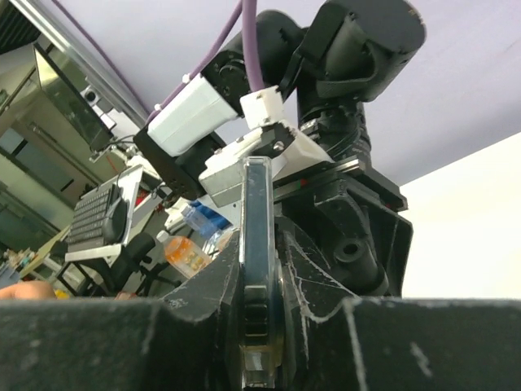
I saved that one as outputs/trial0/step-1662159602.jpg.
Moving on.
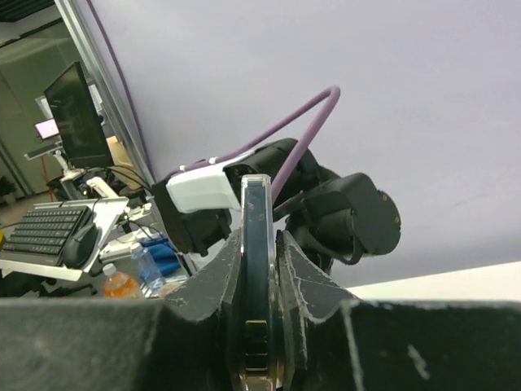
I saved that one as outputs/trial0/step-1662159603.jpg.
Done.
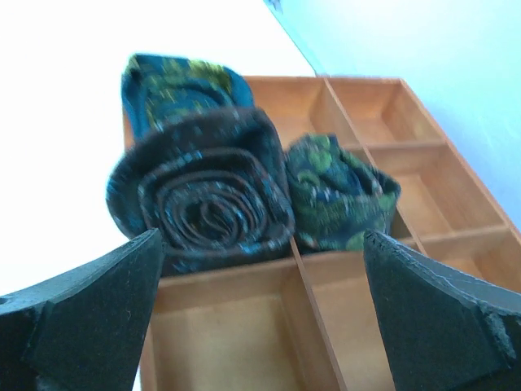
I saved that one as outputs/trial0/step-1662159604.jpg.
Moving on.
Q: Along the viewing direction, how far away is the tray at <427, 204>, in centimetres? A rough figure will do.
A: 31
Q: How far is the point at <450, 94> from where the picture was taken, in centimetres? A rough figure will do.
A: 32
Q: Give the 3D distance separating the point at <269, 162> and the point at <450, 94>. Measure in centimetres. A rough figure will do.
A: 22
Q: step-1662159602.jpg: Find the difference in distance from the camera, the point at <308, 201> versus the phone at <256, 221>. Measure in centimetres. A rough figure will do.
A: 12
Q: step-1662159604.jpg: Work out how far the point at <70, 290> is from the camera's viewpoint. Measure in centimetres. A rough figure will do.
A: 8
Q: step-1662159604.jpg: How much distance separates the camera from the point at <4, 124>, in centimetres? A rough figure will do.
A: 28
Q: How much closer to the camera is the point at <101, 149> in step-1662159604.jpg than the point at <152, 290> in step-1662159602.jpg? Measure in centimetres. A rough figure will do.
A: 289
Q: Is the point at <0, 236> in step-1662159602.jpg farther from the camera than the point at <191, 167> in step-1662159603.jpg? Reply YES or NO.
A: YES
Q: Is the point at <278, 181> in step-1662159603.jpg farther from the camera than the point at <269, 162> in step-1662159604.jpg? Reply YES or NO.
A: YES
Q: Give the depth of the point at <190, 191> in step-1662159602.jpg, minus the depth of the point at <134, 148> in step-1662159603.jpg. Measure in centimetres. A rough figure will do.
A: -33
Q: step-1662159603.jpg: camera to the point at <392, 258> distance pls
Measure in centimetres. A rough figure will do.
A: 89
